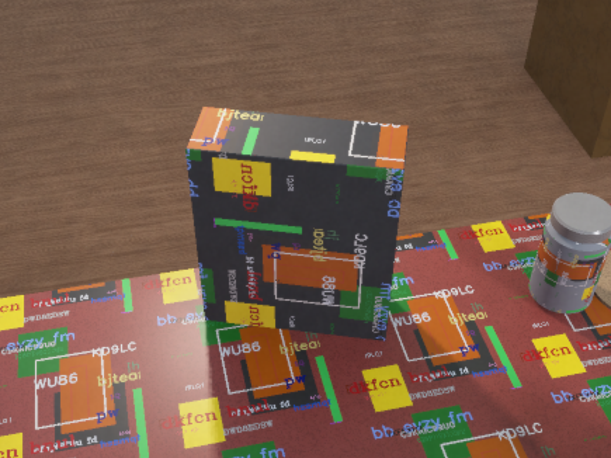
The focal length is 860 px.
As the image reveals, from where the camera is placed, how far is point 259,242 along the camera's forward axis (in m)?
0.743

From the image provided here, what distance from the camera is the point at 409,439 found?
73.0 cm

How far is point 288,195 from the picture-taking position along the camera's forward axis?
2.302 ft

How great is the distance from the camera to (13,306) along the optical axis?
0.837 metres

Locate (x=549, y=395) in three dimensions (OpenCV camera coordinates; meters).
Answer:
(0.218, 0.148, 0.764)

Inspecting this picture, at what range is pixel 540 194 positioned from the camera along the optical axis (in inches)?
81.41

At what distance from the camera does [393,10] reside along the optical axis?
270.7cm

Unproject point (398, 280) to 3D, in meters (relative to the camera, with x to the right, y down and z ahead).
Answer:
(0.093, 0.052, 0.866)

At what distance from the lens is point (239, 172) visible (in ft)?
2.270

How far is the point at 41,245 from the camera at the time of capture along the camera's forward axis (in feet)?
6.337

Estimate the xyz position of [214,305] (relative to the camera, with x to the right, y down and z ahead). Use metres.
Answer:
(-0.086, 0.072, 0.809)

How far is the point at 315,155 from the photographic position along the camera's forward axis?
0.679m
